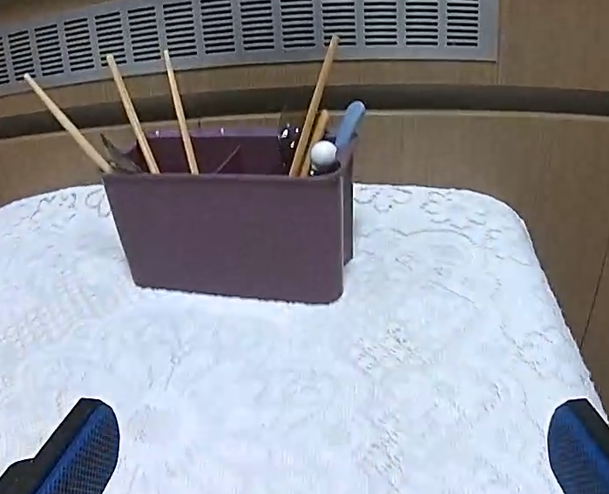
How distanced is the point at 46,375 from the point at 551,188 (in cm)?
49.9

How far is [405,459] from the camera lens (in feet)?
0.893

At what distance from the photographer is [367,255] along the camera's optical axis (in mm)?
447

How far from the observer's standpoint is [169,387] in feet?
1.095

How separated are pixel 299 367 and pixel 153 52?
33.9cm

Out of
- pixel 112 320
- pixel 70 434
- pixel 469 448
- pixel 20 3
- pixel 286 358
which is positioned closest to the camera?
pixel 70 434

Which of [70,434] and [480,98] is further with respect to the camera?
[480,98]

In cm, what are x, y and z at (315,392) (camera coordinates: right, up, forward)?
(0.7, -9.0, 32.3)

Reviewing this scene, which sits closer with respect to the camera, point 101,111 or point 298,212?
point 298,212

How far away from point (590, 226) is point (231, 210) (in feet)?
1.306

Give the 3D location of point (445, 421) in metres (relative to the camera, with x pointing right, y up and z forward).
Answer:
(0.081, -0.102, 0.293)

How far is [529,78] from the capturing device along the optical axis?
0.464 meters

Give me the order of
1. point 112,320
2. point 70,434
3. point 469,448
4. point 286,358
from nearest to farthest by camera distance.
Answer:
point 70,434 → point 469,448 → point 286,358 → point 112,320

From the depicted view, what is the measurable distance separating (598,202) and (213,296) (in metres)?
0.409

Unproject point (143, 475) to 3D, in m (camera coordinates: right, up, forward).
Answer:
(-0.092, -0.128, 0.274)

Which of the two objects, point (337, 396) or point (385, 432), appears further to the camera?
point (337, 396)

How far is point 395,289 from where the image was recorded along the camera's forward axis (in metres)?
0.404

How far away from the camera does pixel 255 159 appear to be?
0.434 m

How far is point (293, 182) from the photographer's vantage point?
35.1cm

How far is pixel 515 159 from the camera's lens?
19.96 inches

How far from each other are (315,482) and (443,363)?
0.386ft

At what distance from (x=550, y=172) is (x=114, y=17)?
467 mm

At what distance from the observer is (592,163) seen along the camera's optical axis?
49.5cm
